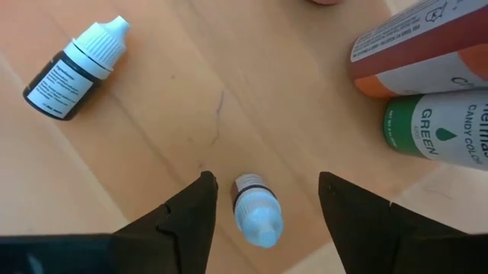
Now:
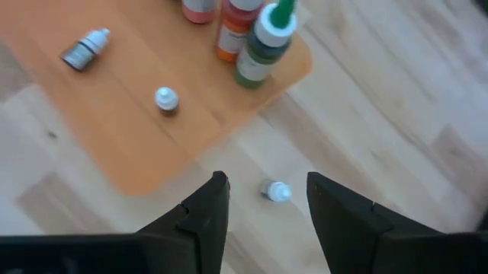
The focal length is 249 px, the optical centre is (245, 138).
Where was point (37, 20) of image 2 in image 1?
out of view
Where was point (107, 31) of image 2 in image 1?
[124, 23]
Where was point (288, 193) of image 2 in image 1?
out of view
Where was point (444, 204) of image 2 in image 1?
out of view
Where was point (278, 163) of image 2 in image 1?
out of view
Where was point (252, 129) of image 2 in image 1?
hidden
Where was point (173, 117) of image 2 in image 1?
hidden
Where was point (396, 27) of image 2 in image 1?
out of view
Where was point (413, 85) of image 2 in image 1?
out of view
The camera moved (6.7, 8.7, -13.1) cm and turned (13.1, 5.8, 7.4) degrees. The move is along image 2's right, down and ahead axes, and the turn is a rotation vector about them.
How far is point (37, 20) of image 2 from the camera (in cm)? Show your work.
In image 1: out of view, so can't triangulate
Depth by eye ~ 23.5 cm
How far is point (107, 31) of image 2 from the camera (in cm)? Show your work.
In image 1: (124, 23)
Lens distortion: small
Corrected for the turn = (124, 23) rotated by (-13.1, -5.8, -7.4) degrees = (91, 99)
Shift in y = 99 - 31 = 68 px
Pixels from centre = 99 - 138 = -39 px
Depth = (focal length * move down - pixels from centre * move ahead) / shift = (249 * 8.7 - (-39) * (-13.1)) / 68 = (2166.3 - 510.9) / 68 = 1655.4 / 68 = 24.3 cm
